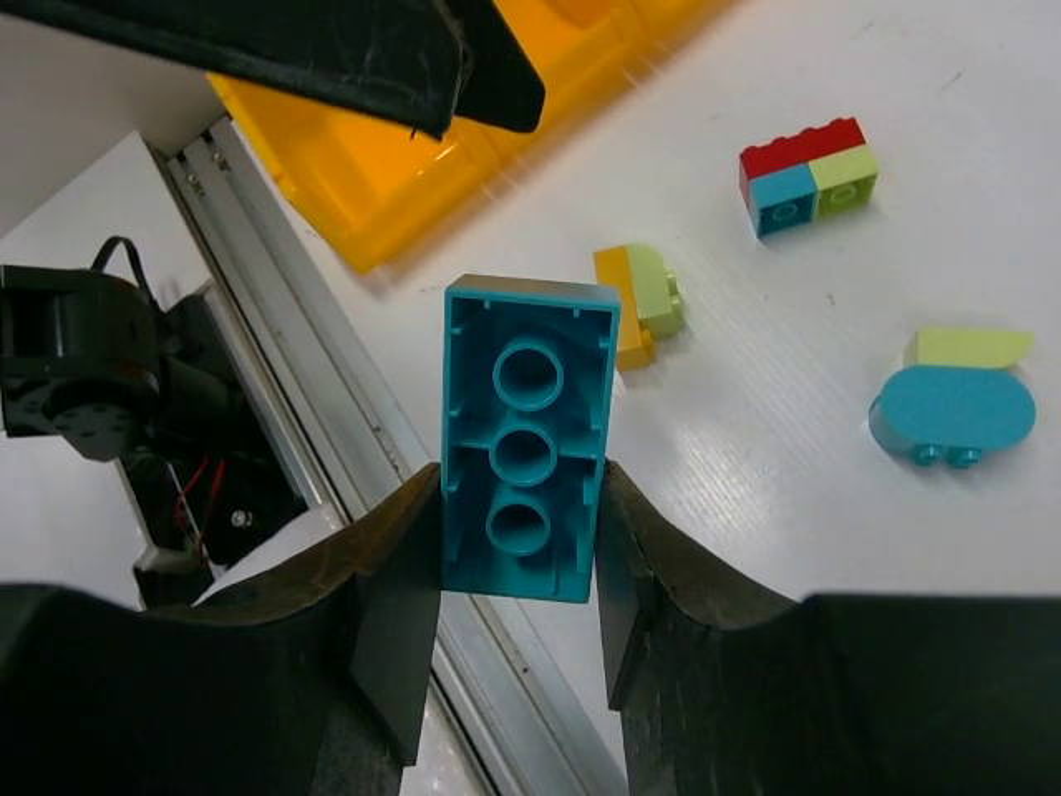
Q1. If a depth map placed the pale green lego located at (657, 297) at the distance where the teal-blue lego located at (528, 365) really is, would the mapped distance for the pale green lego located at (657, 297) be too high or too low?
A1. too low

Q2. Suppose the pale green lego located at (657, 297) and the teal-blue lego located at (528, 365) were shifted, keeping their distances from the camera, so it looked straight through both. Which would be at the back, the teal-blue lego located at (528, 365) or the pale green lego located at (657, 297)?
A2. the pale green lego

